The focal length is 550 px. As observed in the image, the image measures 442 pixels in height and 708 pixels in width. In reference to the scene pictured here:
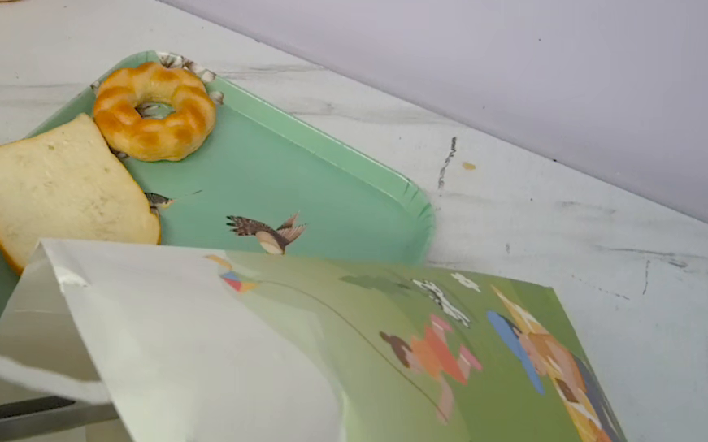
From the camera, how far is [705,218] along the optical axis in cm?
60.8

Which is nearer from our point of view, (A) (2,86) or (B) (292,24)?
(A) (2,86)

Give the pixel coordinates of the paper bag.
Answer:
[284, 386]

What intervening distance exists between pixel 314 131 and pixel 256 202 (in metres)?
0.09

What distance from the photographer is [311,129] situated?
486 millimetres

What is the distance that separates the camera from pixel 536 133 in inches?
23.31

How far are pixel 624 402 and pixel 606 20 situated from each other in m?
0.28

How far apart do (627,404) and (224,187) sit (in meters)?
0.32

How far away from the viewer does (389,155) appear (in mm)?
518

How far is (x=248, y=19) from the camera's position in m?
0.58

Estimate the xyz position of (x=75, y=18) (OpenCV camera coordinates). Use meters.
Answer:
(-0.286, -0.198, 0.511)

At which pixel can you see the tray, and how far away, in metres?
[336, 191], 0.471 metres

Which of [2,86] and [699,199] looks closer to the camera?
[2,86]

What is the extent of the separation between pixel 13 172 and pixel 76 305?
0.31m

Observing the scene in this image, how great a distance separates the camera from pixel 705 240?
1.859 feet

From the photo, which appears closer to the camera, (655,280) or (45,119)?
(45,119)

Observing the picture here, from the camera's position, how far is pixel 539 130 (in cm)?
59.0

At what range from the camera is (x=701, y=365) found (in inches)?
18.93

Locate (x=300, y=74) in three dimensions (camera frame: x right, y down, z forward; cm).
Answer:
(-5.8, -13.8, 55.3)
